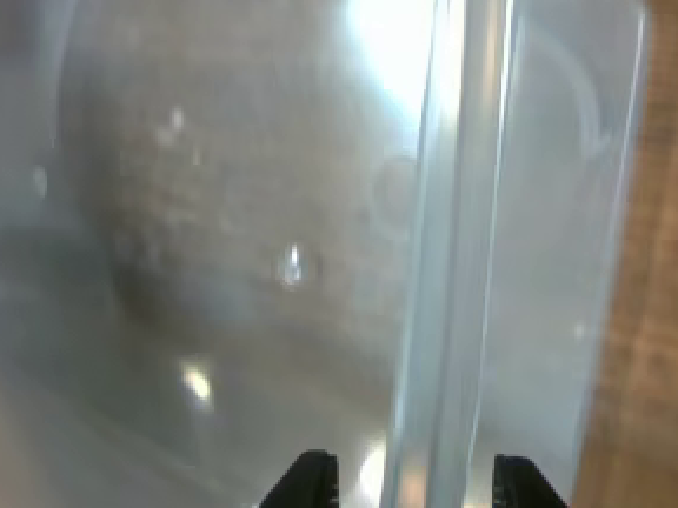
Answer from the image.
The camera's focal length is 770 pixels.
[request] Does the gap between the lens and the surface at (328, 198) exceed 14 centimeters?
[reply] Yes.
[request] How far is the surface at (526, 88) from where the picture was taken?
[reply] Around 17 centimeters.
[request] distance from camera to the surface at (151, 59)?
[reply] 24 centimeters, roughly.
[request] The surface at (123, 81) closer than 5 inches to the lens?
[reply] No.
